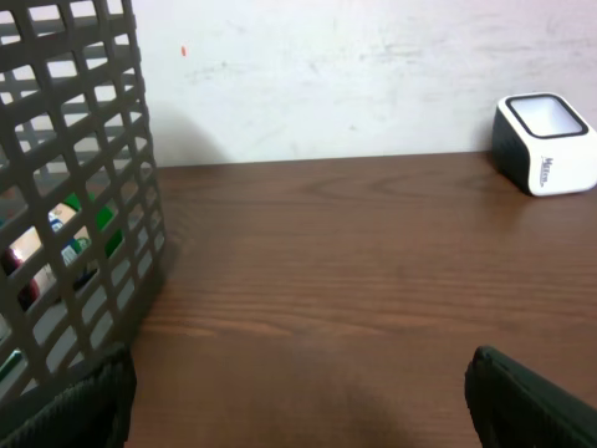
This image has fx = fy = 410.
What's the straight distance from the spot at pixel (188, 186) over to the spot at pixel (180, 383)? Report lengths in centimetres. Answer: 33.9
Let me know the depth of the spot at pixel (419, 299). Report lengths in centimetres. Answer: 34.6
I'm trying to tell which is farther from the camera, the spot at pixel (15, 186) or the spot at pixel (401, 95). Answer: spot at pixel (401, 95)
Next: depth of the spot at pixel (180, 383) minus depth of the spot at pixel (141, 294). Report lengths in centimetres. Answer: -6.1
